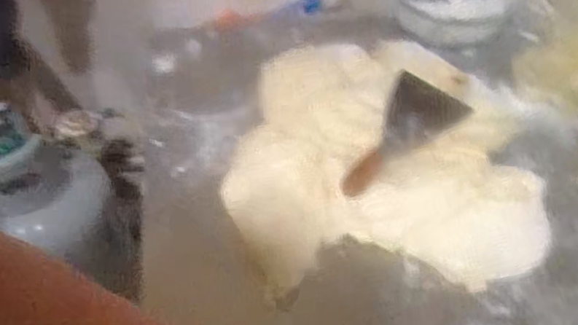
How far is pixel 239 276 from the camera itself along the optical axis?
61.8 centimetres

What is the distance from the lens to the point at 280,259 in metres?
0.618

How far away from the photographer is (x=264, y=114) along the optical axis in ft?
2.500

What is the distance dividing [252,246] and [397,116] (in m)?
0.249

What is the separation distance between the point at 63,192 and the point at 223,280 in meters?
0.603

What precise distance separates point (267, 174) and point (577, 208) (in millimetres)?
385

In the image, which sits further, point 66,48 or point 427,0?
point 66,48

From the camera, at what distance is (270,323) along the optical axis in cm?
58.9

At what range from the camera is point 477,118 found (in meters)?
0.677

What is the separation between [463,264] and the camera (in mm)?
602

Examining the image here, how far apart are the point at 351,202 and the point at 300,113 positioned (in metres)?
0.155

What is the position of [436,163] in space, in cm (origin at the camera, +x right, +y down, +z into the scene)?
(18.3, 0.1, 65.1)

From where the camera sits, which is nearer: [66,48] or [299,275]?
[299,275]

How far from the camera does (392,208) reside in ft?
2.025

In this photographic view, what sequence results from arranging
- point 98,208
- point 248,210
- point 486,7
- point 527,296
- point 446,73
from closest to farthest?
point 527,296, point 248,210, point 446,73, point 486,7, point 98,208

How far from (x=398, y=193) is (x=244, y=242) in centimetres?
19.4

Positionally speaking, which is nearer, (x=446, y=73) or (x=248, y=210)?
(x=248, y=210)

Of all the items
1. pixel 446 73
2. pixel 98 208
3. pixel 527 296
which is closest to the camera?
pixel 527 296

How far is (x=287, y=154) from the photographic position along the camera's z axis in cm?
68.2

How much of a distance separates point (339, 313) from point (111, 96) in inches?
33.51

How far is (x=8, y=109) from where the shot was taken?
1.008 metres

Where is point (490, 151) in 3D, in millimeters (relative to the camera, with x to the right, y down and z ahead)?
(281, -15, 731)

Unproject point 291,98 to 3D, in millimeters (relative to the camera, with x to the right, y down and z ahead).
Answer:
(3, -92, 749)
